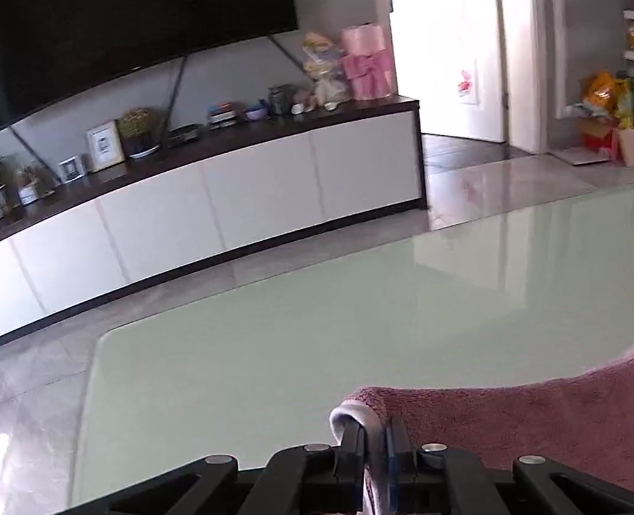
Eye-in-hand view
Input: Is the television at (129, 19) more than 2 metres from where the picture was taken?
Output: no
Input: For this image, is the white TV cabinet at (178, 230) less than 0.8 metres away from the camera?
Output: no
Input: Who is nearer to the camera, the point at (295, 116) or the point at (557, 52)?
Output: the point at (295, 116)
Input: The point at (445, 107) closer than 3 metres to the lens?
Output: yes
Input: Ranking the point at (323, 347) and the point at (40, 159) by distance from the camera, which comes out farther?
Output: the point at (40, 159)
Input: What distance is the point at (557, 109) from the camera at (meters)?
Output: 2.06 metres
